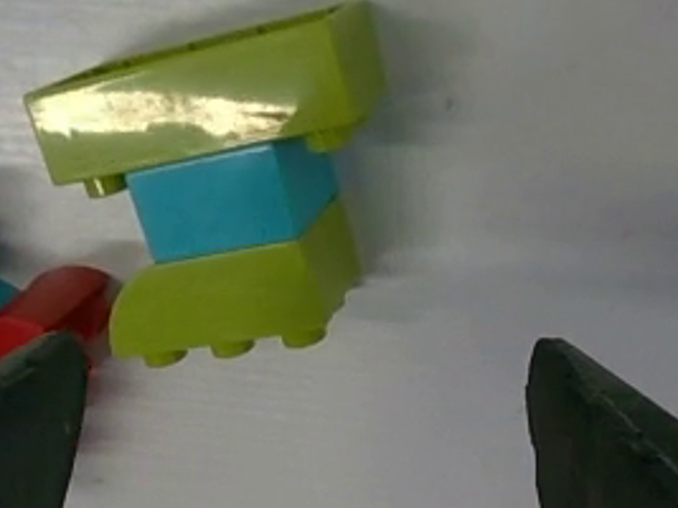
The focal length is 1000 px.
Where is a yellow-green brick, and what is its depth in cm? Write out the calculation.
Pixel: (303, 77)
Endpoints: (194, 44), (221, 150)
Size in pixels = sqrt((221 - 194)^2 + (150 - 44)^2) = 109 px
Real size: about 2.0 cm
Depth = focal length * real size / size in pixels = 1000 * 2.0 / 109 = 18.3 cm
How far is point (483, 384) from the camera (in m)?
0.225
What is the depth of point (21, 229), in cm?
24.0
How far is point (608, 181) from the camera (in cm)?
20.3
